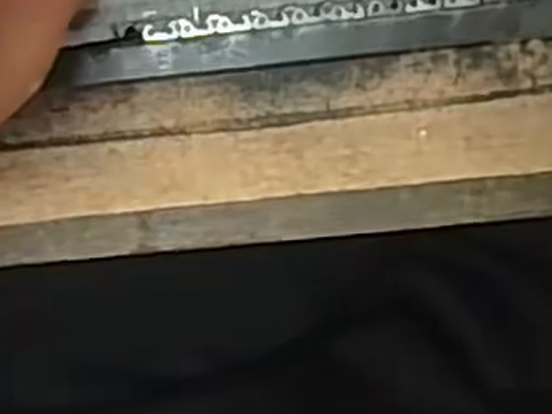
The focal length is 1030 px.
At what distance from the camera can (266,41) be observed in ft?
0.633

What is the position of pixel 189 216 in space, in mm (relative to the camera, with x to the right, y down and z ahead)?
(-19, 2, 228)

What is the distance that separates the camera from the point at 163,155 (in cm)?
22.5

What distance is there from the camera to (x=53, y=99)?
0.732 ft

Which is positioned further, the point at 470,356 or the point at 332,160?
the point at 470,356

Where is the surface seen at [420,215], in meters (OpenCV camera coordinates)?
(0.032, 0.002, 0.227)

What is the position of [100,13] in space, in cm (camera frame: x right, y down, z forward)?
(-3.3, -3.6, 19.0)

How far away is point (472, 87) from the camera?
22.1cm

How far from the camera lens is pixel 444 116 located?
0.222 m

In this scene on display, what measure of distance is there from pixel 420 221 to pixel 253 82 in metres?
0.047

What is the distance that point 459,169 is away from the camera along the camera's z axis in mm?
225

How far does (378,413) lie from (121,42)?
193 mm

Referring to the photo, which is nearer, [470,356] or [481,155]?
[481,155]

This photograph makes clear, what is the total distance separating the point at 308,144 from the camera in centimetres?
22.4

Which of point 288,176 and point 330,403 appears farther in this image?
point 330,403

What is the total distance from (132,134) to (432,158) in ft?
0.215

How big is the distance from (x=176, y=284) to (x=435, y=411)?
9.9 cm

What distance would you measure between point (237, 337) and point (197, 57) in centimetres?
15.3

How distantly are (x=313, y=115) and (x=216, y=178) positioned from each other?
0.025m

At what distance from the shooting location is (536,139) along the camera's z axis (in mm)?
223

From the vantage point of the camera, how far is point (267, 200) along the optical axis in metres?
0.227
